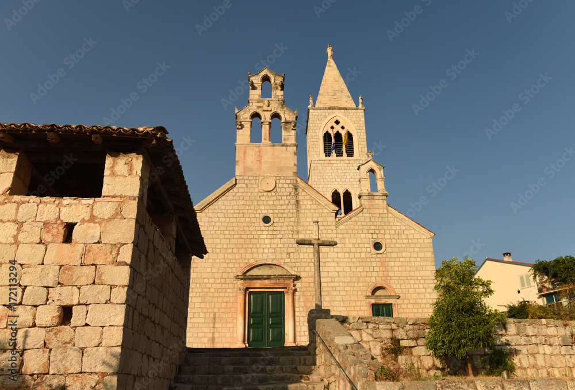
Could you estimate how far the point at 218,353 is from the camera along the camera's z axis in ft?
33.4

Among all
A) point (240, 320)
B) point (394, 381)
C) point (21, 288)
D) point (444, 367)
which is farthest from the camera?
point (240, 320)

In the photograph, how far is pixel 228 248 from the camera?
15.3 meters

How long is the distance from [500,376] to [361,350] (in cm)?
523

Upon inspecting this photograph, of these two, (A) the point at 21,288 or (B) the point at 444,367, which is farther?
(B) the point at 444,367

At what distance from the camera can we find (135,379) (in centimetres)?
597

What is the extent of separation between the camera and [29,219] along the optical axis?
5.99 meters

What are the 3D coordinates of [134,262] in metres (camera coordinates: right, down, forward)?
(-2.19, 0.96, 6.00)

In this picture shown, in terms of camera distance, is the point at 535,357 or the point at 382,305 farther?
the point at 382,305

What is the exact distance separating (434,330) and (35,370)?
27.1 ft

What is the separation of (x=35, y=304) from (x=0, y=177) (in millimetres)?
2069

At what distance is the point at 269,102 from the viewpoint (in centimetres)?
1686

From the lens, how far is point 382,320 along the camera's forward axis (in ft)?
33.7

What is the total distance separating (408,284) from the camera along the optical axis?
15305 millimetres

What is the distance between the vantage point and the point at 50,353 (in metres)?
5.39

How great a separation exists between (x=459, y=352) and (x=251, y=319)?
702 centimetres

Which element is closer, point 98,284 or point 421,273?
point 98,284

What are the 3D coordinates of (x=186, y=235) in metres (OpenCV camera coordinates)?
(-2.52, 1.00, 10.45)

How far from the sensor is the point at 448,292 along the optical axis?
10.7 metres

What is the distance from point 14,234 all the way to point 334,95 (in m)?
29.8

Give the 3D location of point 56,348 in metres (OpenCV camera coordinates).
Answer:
(-2.97, 1.97, 5.41)

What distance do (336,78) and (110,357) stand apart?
104 ft

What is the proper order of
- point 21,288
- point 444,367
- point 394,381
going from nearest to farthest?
point 21,288
point 394,381
point 444,367
